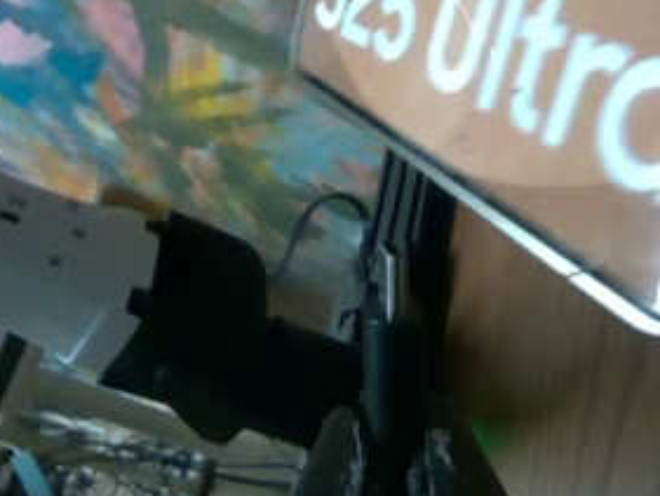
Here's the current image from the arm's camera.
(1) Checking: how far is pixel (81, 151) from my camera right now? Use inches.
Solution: Depth: 61.1 in.
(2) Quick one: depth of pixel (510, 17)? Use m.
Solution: It's roughly 0.070 m from the lens.
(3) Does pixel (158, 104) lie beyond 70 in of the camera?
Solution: No.
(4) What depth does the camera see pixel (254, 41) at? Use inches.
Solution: The camera is 43.1 in from pixel (254, 41).
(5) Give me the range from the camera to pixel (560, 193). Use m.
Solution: Maybe 0.063 m.
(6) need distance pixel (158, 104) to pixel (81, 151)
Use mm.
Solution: Just about 312 mm.
